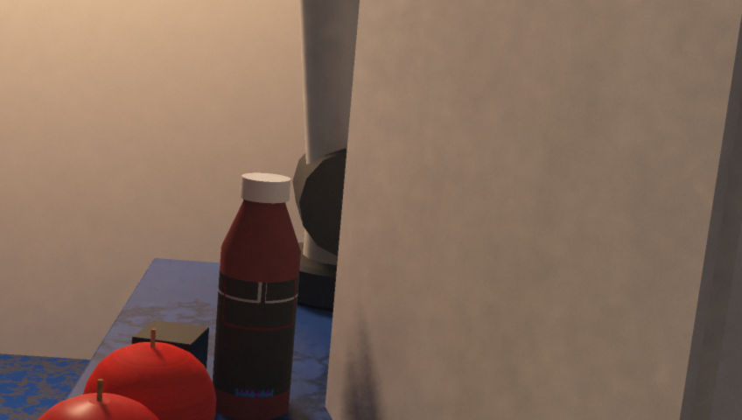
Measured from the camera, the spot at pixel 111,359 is 55.7 centimeters away.
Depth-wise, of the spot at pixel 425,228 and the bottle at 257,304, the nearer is the spot at pixel 425,228.
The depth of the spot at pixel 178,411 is 54.2 centimeters.
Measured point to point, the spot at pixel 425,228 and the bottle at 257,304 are 17.3 centimeters apart.
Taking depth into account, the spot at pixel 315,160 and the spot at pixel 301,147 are 193.1 centimeters apart.
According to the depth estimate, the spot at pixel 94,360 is 72.2 centimeters from the camera.
